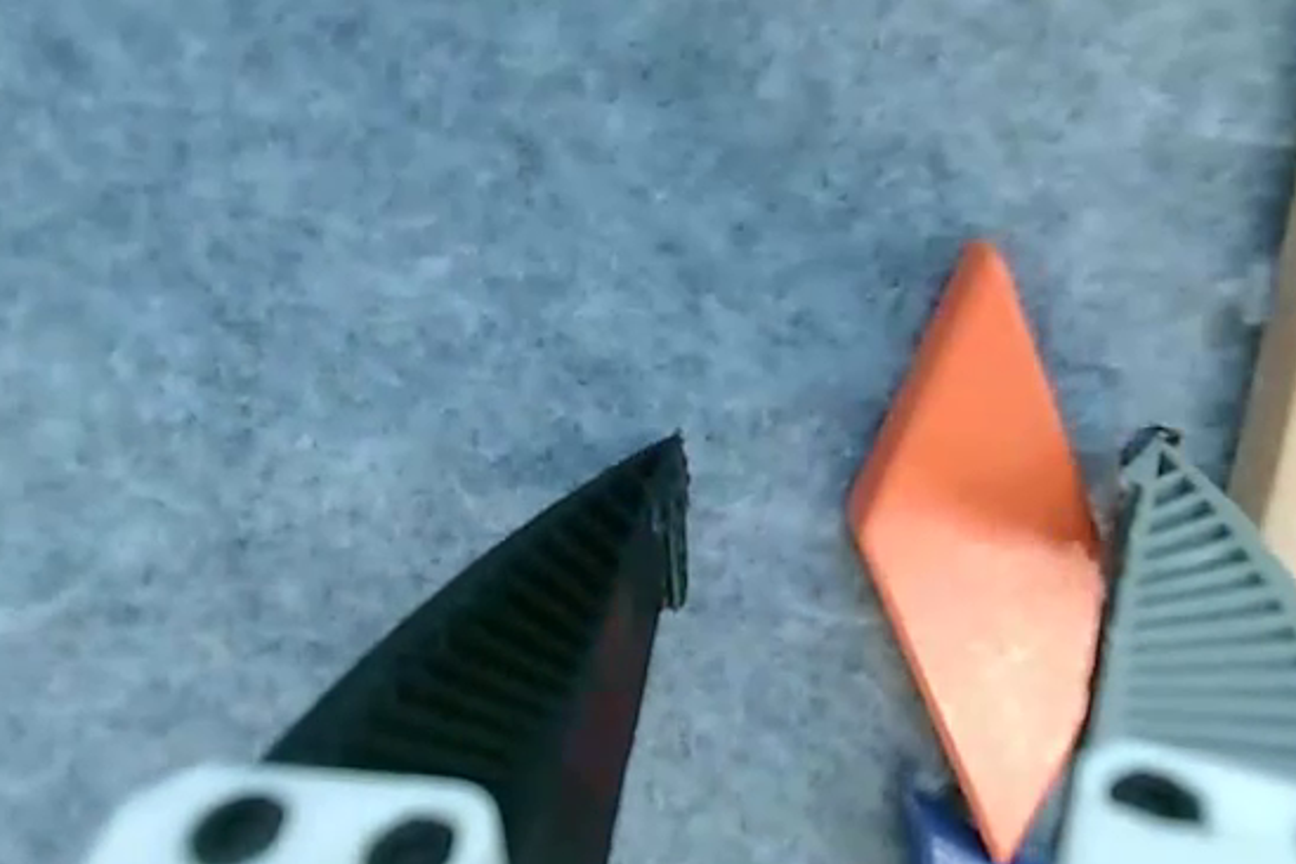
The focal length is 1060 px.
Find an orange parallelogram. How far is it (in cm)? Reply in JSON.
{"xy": [971, 501], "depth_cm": 11.6}
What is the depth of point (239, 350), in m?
0.116
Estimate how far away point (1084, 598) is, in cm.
12.0
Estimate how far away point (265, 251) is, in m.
0.114
